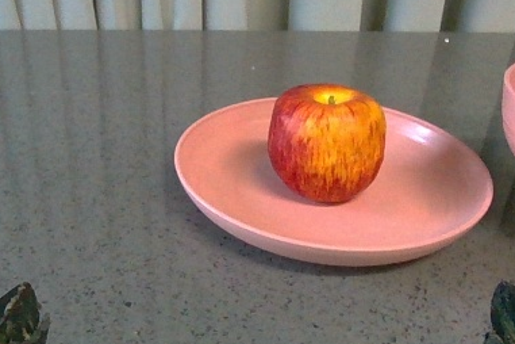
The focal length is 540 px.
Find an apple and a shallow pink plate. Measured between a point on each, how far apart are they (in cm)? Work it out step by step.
Apple: at (329, 127), depth ≈ 30.1 cm
Shallow pink plate: at (430, 192), depth ≈ 34.0 cm
Gap across the image ≈ 8.2 cm
Depth gap = 34.0 − 30.1 = 3.9 cm
Straight-line distance = √(gap across the image² + depth gap²) = √(8.2² + 3.9²) = 9.1 cm
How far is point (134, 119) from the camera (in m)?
0.463
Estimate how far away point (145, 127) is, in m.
0.448
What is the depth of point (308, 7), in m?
0.704
